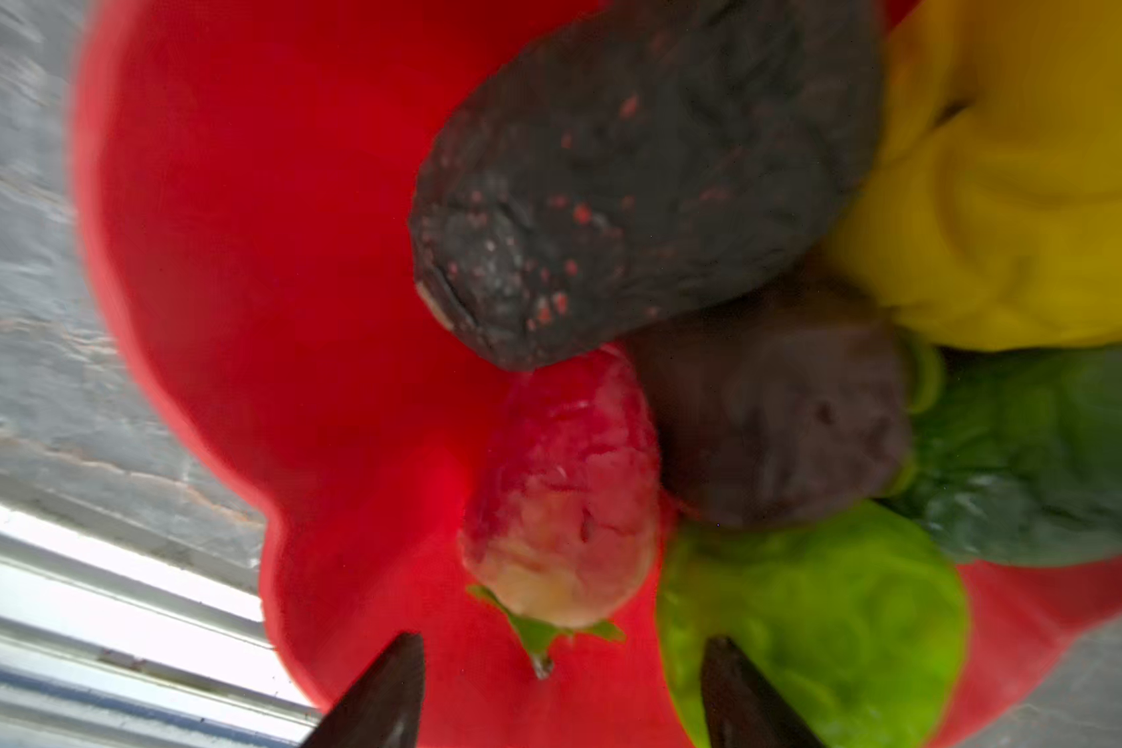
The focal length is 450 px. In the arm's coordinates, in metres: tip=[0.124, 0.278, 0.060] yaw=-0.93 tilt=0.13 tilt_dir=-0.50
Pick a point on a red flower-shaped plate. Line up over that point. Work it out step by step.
Red flower-shaped plate: at (258, 118)
Going straight down, the gripper lands at: (540, 489)
Offset right in the picture ≈ -0.043 m
Offset up in the picture ≈ 0.093 m
Picture right, in the arm's axes = (cos(yaw), sin(yaw)) = (cos(-0.93), sin(-0.93)) = (0.598, -0.802)
Picture up, in the arm's axes = (-sin(yaw), cos(yaw)) = (0.802, 0.598)
Move = offset right * picture right + offset up * picture up = -0.043 * (0.598, -0.802) + 0.093 * (0.802, 0.598) = (0.049, 0.090) m
Target = tip + move = (0.124, 0.278) + (0.049, 0.090) = (0.173, 0.368) m
Length of the move = sqrt(0.049^2 + 0.090^2) = 0.102 m
Lined up already (within 0.02 m)? 0.102 >= 0.02, so no
